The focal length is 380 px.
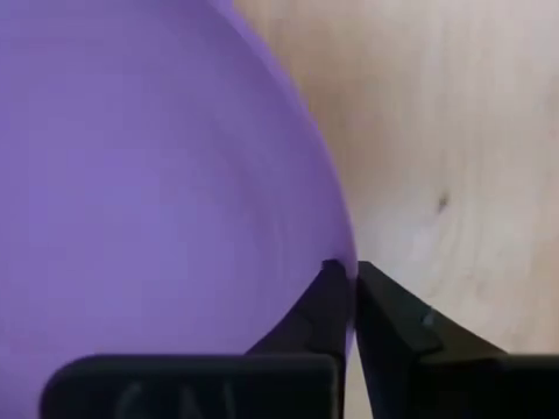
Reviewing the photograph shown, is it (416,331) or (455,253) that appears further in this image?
(455,253)

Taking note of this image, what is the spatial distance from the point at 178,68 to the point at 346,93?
2.18 inches

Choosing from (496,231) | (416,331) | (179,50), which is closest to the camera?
(416,331)

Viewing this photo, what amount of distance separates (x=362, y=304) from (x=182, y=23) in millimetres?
97

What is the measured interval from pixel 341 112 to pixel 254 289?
7.1 centimetres

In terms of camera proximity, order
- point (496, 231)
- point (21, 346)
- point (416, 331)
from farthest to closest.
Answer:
point (21, 346) > point (496, 231) > point (416, 331)

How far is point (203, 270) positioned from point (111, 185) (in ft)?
0.144

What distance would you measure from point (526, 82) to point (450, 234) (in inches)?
2.36

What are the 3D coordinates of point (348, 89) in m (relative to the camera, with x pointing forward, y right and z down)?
(0.129, 0.024, -0.042)

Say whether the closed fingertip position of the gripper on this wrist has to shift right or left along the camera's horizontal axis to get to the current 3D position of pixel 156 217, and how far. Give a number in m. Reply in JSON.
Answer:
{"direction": "left", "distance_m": 0.063}

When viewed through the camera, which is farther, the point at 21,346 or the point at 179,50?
the point at 21,346

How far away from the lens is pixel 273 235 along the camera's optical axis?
132 millimetres

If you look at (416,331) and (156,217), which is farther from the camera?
(156,217)

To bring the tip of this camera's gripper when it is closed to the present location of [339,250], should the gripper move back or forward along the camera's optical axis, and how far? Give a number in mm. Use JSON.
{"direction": "forward", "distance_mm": 21}

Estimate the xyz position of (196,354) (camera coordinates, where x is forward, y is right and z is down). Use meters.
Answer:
(0.150, -0.032, 0.057)

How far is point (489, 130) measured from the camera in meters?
0.128

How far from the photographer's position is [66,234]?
0.146 m

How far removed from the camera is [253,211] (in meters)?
0.131

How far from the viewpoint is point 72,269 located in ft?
0.495

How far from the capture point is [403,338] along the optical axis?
0.202 feet

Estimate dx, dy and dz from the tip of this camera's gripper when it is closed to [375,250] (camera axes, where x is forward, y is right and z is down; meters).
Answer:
(0.041, 0.019, -0.003)

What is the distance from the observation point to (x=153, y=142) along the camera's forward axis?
13.0cm

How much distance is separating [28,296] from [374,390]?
143mm

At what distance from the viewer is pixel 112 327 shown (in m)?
0.156

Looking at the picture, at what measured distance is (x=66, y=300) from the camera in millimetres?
156

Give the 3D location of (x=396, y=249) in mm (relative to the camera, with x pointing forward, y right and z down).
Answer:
(148, 47, 16)

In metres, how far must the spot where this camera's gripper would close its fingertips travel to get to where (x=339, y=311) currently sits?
0.036
